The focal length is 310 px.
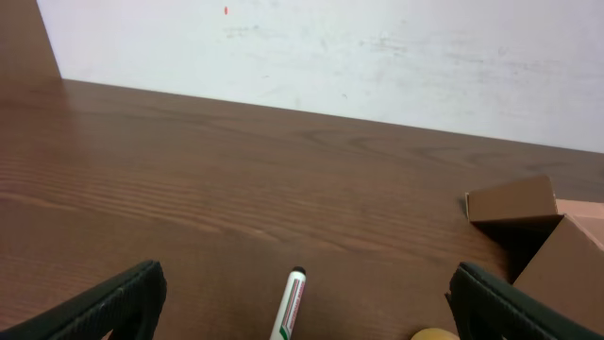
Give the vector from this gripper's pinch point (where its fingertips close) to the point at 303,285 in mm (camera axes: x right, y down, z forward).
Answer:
(0, 69, 177)

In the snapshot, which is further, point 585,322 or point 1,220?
point 1,220

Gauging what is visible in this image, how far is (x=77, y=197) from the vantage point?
1.145 ft

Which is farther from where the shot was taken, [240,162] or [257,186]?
[240,162]

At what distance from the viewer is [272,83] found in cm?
59.8

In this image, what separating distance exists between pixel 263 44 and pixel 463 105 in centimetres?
39.1

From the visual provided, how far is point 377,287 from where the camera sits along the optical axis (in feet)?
0.952

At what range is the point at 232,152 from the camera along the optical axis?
0.465 metres

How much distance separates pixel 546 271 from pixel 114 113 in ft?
2.076

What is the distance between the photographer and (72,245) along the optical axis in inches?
11.59

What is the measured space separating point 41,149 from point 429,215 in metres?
0.533

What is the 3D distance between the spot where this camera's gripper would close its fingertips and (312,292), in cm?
20.0

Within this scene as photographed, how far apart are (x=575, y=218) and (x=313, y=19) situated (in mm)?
459

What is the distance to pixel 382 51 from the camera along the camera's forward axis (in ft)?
1.775

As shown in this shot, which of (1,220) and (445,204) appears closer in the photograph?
(1,220)

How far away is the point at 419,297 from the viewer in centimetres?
28.6

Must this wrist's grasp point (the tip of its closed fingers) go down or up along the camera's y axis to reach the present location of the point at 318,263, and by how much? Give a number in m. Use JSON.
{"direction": "down", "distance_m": 0.060}

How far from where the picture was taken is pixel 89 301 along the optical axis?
0.067 meters

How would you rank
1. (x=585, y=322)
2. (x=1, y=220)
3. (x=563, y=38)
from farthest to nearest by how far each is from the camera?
(x=563, y=38)
(x=1, y=220)
(x=585, y=322)

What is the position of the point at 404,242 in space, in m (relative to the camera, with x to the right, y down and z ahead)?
(0.113, 0.081, 0.345)

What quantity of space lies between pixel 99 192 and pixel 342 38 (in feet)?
1.445

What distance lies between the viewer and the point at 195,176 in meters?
0.406

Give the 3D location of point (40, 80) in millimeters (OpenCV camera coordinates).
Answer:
(-526, -179, 604)

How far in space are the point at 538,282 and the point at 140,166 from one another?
0.464 metres

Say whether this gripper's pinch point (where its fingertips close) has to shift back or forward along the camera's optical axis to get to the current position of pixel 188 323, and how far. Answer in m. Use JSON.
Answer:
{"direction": "forward", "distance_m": 0.148}

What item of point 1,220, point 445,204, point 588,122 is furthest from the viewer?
point 588,122

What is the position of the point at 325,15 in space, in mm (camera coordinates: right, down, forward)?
(36, -265, 521)
